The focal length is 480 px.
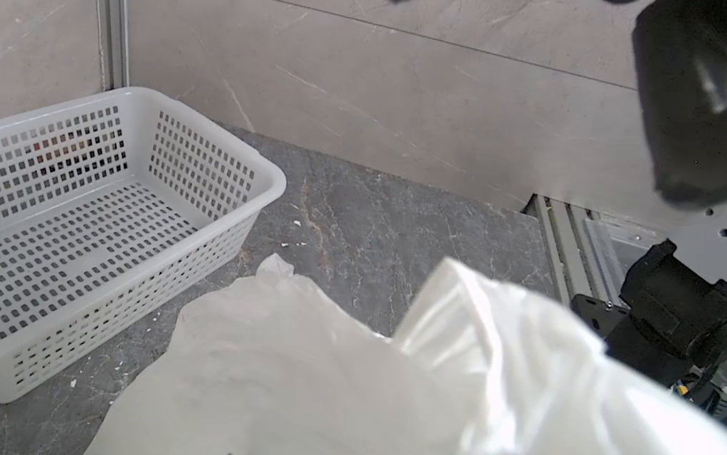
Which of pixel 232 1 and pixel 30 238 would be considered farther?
pixel 232 1

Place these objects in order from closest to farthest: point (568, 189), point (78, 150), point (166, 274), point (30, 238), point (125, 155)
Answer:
1. point (166, 274)
2. point (30, 238)
3. point (78, 150)
4. point (125, 155)
5. point (568, 189)

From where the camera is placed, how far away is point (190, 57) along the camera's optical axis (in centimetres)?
74.6

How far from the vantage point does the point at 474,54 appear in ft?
2.399

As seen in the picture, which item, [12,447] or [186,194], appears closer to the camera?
[12,447]

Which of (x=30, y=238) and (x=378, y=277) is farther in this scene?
(x=378, y=277)

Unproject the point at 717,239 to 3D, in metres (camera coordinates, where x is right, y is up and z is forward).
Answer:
(0.261, -0.009, 0.441)

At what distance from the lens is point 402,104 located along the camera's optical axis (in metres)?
0.774

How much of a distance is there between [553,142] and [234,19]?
511 millimetres

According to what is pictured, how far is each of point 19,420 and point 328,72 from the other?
0.603 m

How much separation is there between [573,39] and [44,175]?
69.3 cm

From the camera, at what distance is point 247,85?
30.13 inches

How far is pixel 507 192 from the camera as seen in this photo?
84.5cm

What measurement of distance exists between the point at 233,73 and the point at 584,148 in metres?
0.539

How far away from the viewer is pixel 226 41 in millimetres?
731

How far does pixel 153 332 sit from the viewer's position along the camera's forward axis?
427mm

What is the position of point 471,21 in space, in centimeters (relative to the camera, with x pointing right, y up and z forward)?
(13.8, 26.5, 70.9)

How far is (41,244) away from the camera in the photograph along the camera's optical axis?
0.452 m

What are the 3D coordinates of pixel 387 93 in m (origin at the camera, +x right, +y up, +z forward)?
(0.029, 0.194, 0.765)

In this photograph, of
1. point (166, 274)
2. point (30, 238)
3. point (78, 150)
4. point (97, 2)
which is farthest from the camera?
point (97, 2)

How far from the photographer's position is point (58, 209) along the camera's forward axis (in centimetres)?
49.6

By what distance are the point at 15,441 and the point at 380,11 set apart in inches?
25.78

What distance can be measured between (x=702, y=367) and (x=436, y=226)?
0.982 ft
